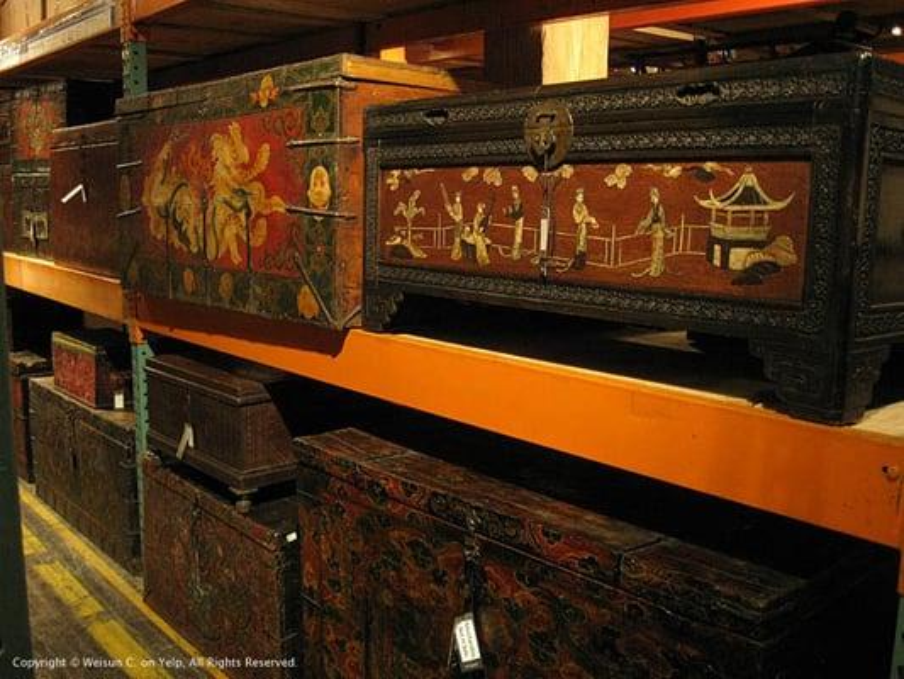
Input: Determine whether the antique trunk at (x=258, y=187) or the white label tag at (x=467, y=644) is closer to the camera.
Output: The white label tag
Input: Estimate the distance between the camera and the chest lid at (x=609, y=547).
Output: 7.1ft
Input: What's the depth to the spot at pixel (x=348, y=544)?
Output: 8.9ft
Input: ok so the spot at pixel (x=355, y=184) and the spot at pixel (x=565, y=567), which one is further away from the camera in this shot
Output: The spot at pixel (x=355, y=184)
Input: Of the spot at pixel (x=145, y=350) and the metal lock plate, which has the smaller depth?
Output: The metal lock plate
